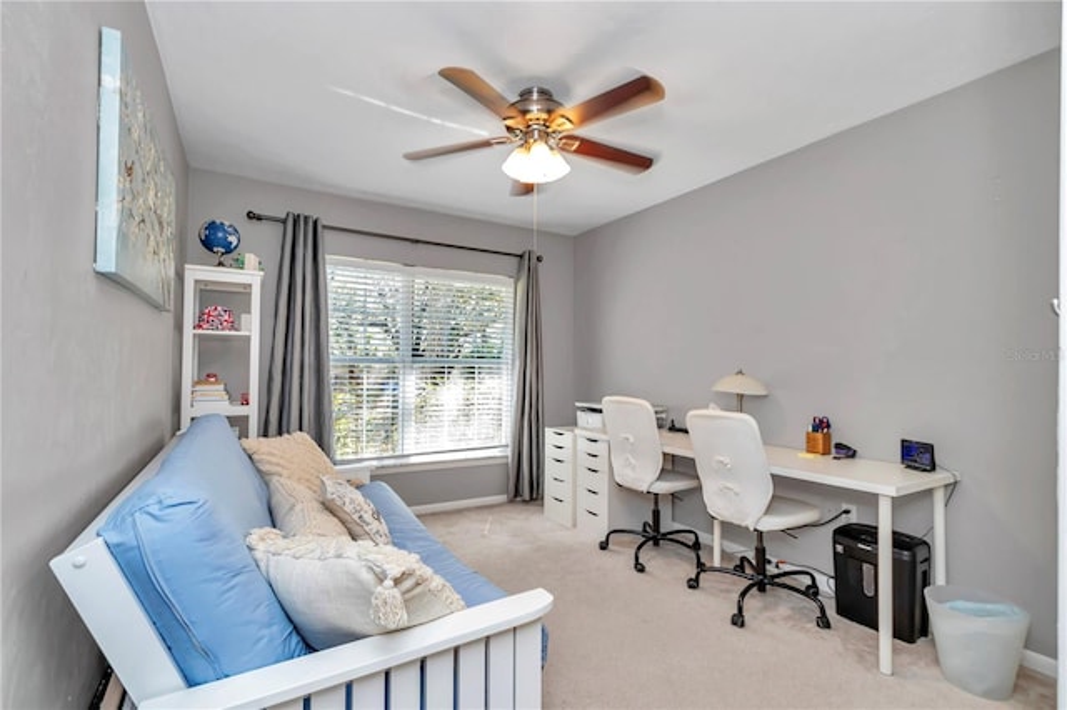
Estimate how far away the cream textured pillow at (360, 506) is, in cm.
172.3
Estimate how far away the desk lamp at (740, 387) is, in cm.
307.3
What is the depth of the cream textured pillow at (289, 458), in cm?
216.6
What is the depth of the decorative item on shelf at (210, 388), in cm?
285.5
